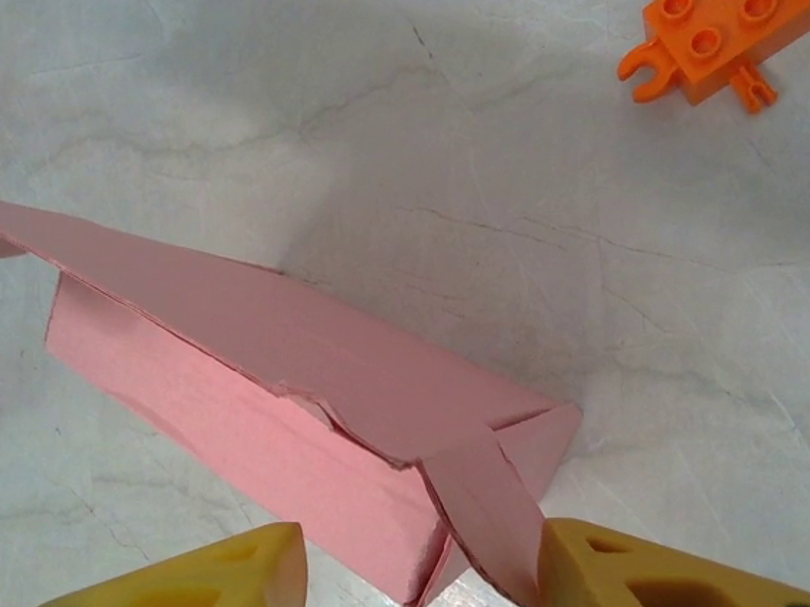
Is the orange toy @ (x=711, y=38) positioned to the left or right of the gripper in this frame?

Right.

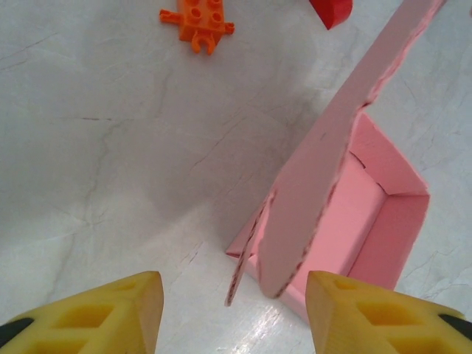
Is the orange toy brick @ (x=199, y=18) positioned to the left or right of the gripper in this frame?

Left.

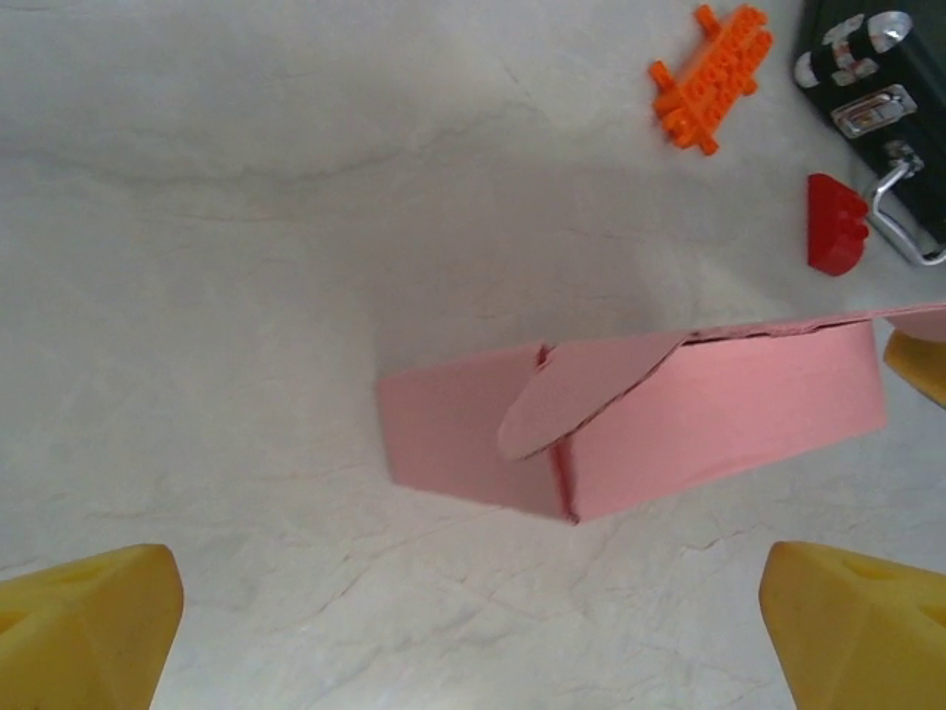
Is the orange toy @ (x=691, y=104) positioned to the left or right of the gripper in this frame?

Right.

